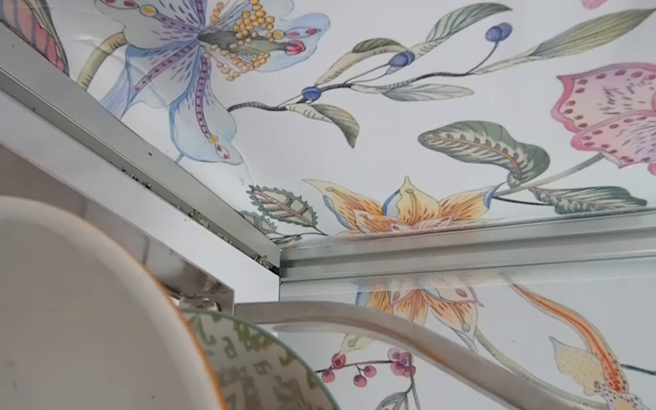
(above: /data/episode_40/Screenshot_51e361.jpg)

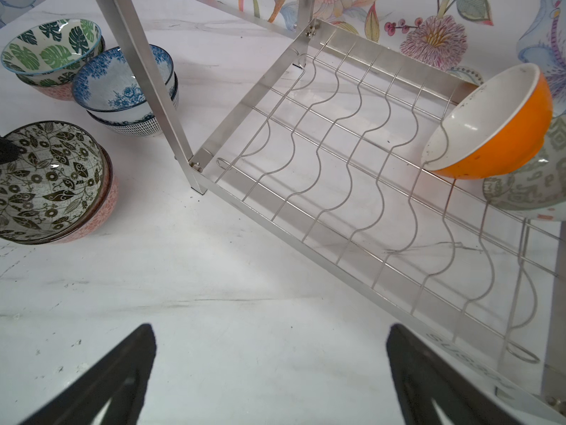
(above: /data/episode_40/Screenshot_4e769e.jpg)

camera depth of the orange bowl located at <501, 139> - 0.214 metres
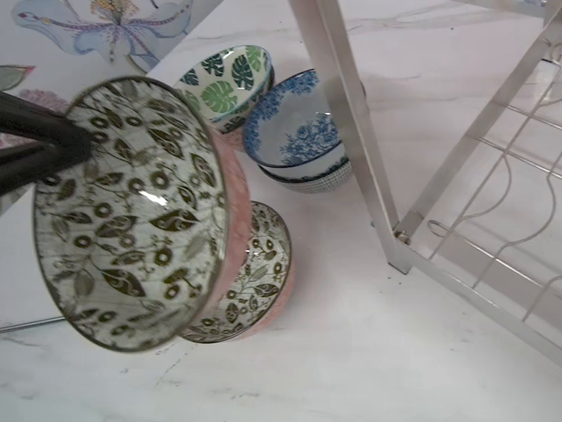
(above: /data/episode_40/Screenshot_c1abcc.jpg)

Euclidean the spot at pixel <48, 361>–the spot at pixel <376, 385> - 0.338 metres
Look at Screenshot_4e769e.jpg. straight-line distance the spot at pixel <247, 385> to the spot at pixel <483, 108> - 0.376 metres
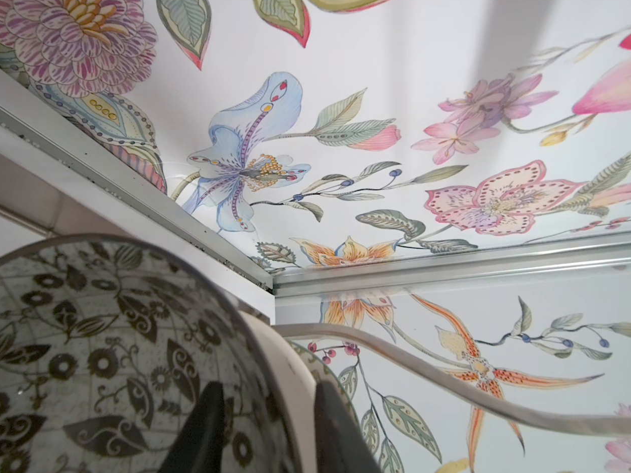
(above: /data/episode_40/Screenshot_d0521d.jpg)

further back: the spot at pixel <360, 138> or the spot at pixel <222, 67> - The spot at pixel <360, 138>
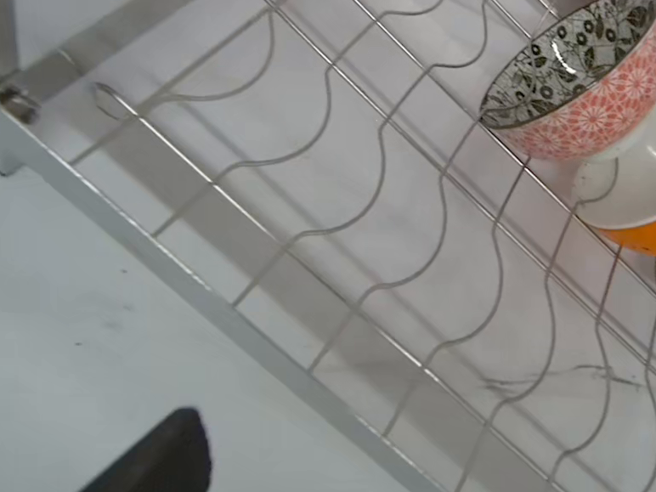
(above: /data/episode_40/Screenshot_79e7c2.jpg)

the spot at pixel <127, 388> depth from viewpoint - 0.264 metres
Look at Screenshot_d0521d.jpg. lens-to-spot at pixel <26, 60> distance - 0.165 metres
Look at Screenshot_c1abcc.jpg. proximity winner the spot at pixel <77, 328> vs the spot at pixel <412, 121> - The spot at pixel <77, 328>
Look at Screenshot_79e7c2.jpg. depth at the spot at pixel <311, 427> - 0.280 metres
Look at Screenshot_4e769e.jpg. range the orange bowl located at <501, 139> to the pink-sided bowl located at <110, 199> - 0.372 metres
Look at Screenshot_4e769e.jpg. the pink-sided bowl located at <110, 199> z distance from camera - 0.236 metres
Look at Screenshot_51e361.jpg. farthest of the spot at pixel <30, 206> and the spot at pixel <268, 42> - The spot at pixel <268, 42>
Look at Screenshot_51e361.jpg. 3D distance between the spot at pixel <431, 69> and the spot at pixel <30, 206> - 0.249 metres
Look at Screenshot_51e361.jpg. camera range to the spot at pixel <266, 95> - 0.311 metres
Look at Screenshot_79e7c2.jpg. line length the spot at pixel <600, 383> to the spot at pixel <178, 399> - 0.225 metres
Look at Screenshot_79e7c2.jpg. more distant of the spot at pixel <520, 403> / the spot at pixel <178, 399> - The spot at pixel <520, 403>
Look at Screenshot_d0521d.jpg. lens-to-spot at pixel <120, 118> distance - 0.222 metres
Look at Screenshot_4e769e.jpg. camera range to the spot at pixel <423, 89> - 0.336 metres
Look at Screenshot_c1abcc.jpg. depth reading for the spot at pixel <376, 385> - 0.281 metres
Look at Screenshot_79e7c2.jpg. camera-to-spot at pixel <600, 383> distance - 0.329 metres
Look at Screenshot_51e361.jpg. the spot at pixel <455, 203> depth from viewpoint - 0.436 metres
